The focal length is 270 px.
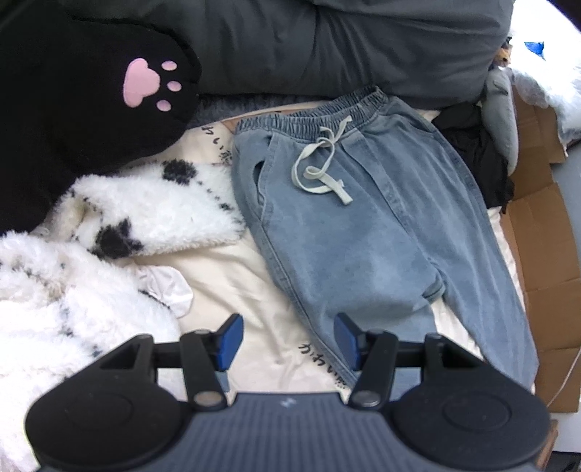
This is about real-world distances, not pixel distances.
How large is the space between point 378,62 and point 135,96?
40.7 cm

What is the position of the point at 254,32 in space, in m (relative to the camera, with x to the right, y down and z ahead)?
(-0.043, -0.311, 0.275)

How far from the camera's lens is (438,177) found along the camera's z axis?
18.68 inches

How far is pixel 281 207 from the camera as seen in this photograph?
33.8 cm

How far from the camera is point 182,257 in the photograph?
304 mm

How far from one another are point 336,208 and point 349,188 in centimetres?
4.5

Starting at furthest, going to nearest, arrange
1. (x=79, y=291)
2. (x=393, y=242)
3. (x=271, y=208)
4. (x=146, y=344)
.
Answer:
(x=393, y=242) > (x=271, y=208) > (x=79, y=291) > (x=146, y=344)

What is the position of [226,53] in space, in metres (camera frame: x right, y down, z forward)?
(-0.083, -0.285, 0.292)

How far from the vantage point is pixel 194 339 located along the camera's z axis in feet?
0.301

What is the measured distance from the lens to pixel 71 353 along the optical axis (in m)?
0.139

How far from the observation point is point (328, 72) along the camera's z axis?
37.9cm

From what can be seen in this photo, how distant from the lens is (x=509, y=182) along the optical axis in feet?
1.568

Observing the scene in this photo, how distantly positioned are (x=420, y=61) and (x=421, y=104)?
4.58 inches

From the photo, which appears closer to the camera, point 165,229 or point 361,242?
point 165,229

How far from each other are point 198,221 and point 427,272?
0.325 meters

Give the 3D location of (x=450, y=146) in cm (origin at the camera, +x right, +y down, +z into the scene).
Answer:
(36.4, -24.2, 47.5)

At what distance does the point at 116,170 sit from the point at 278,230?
0.220 metres

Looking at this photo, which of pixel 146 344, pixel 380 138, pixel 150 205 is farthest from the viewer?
pixel 380 138

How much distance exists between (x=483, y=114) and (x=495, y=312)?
0.479m

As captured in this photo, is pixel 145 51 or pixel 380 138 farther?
pixel 380 138

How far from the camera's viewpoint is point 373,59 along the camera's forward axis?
1.190ft

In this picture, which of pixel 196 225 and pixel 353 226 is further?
pixel 353 226

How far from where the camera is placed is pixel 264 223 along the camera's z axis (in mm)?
311
